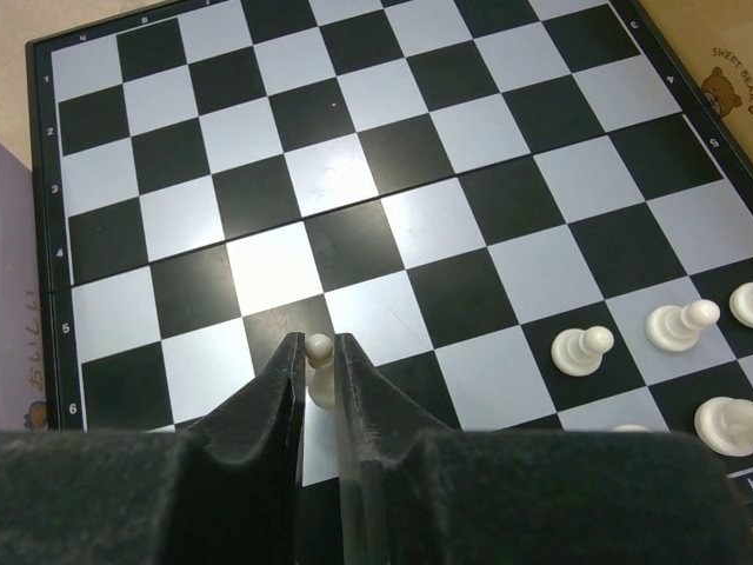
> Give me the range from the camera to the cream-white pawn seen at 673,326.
16.6 centimeters
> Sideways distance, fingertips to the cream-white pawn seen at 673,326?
right by 11.6 centimeters
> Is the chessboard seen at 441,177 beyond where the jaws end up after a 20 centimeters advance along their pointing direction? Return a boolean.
false
